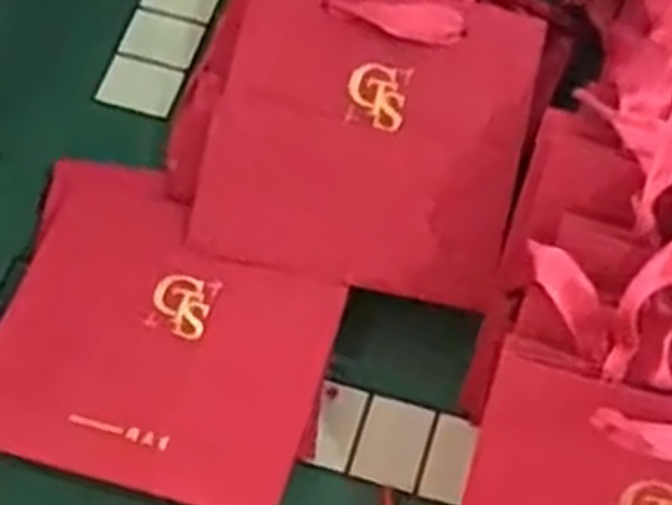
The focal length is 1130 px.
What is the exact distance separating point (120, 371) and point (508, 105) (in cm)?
21.0

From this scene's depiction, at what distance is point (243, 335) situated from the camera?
49.1 centimetres

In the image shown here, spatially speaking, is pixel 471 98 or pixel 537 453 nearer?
pixel 537 453

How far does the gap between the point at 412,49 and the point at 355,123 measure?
4.3cm

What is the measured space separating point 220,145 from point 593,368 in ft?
0.68

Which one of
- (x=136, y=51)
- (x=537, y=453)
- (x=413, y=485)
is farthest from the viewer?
(x=136, y=51)

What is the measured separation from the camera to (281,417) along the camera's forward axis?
469 millimetres

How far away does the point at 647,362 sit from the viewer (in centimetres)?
38.5

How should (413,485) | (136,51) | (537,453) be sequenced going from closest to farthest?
(537,453), (413,485), (136,51)

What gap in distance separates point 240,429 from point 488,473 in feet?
0.37

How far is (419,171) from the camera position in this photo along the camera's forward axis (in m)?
0.51

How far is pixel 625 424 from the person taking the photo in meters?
0.39

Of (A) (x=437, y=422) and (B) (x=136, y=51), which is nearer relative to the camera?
(A) (x=437, y=422)

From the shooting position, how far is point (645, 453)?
39.2 centimetres

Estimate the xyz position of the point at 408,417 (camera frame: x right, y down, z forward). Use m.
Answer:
(0.032, 0.074, 0.499)

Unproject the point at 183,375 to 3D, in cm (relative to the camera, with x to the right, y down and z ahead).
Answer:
(-6.5, 5.3, 48.1)

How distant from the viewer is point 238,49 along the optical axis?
1.722 ft

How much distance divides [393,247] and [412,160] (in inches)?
1.65

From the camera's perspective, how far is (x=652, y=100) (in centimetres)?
42.9

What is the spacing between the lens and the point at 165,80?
1.911ft

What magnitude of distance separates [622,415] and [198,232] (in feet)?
0.70

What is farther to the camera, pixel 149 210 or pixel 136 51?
pixel 136 51

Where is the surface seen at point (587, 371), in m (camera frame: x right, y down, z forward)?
(0.089, 0.042, 0.393)
